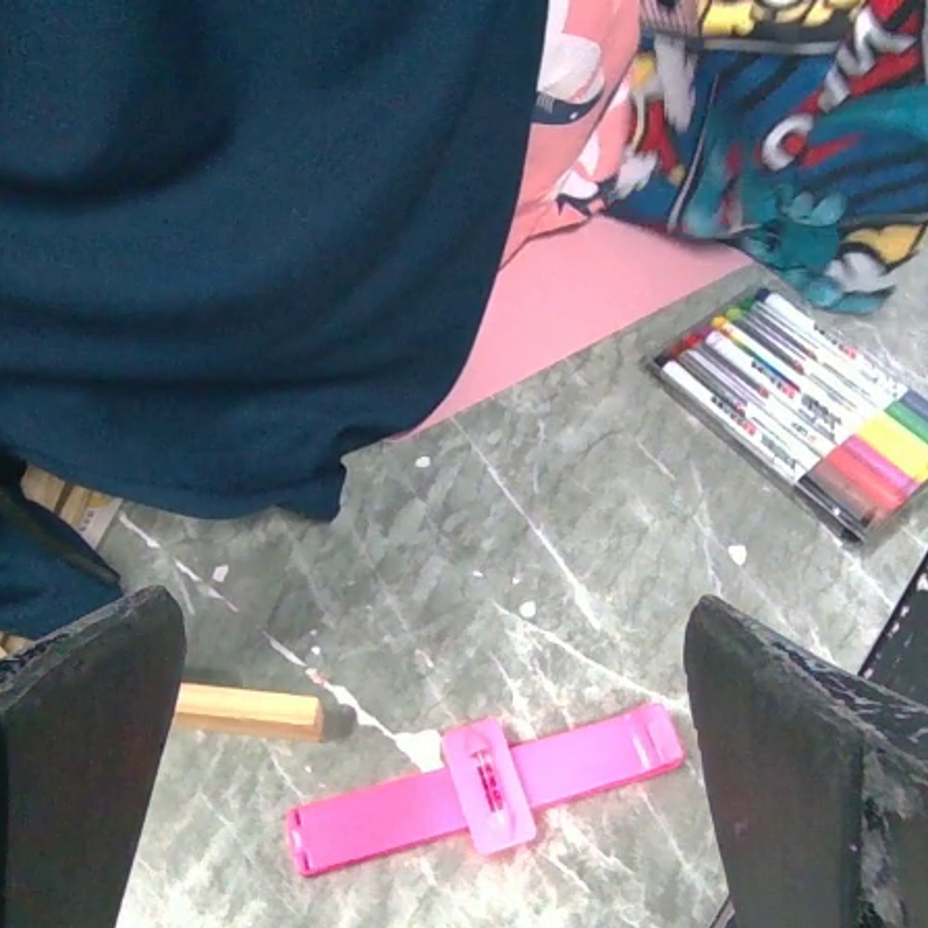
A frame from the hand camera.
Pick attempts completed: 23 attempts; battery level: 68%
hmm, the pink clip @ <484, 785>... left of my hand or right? right
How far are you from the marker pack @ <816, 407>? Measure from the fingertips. 37.5 cm
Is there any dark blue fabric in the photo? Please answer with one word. Yes
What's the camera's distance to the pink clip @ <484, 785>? 35.2 cm
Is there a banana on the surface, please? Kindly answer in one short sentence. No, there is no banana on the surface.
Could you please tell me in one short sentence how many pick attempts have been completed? 23 pick attempts have been completed.
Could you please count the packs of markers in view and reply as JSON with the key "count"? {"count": 1}
